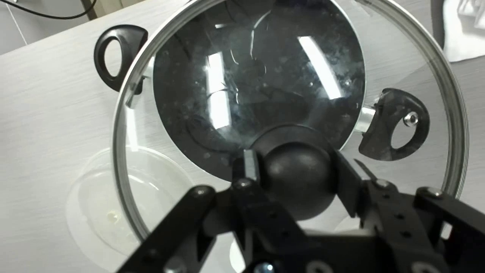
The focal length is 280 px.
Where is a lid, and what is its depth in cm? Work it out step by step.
Pixel: (332, 66)
Edge pixels: (113, 127), (455, 80)
Size in the image = √((455 - 113)² + (127 - 80)²) = 345 px
True size ≈ 23.9 cm
Distance from the camera = focal length · true size / size in the image = 280 · 23.9 / 345 = 19.4 cm
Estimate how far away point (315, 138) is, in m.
0.163
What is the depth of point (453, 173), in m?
0.195
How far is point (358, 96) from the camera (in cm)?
21.3
